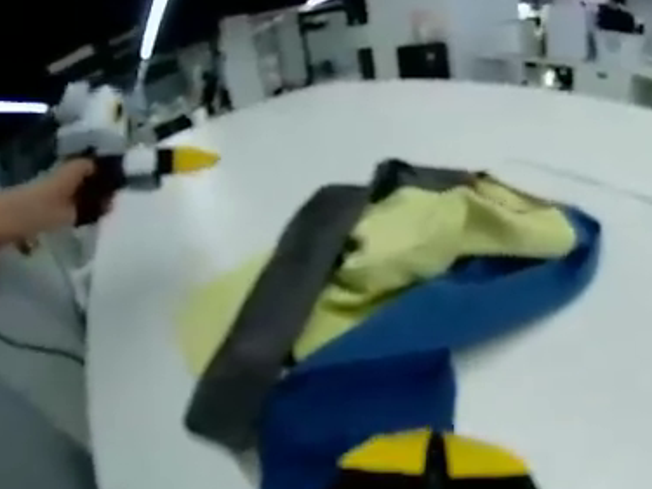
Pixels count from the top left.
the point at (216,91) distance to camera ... 525 centimetres
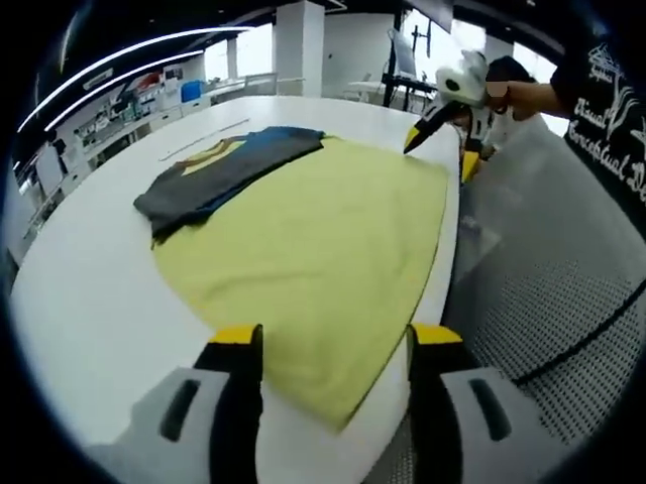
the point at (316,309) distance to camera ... 15 centimetres
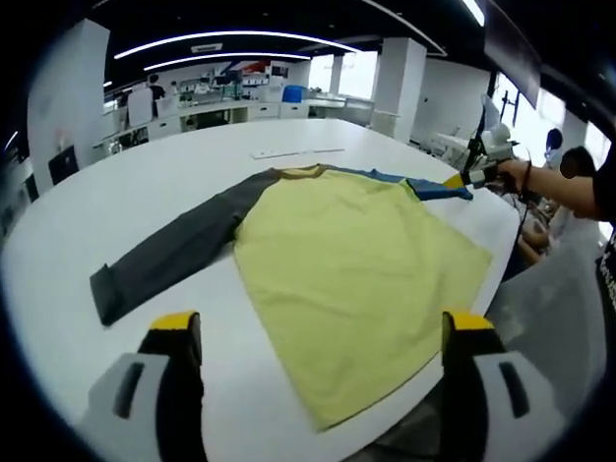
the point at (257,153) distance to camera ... 55 centimetres
